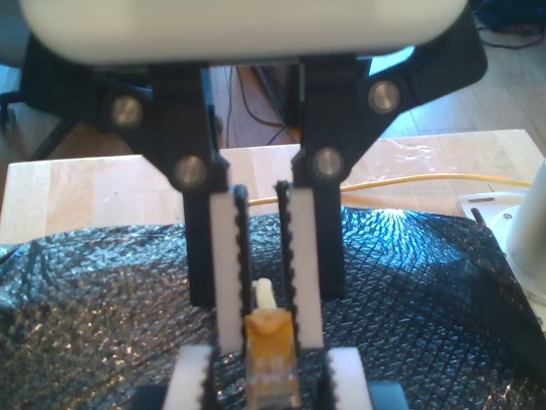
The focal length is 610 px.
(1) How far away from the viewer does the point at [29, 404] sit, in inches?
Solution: 15.8 in
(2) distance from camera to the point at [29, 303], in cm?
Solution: 44.8 cm
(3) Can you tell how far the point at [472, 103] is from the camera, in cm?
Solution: 211.6 cm
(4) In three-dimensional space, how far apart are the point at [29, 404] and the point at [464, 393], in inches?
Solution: 11.5 in
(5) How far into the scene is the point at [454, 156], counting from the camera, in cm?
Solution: 72.3 cm
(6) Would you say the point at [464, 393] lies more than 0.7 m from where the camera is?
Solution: No
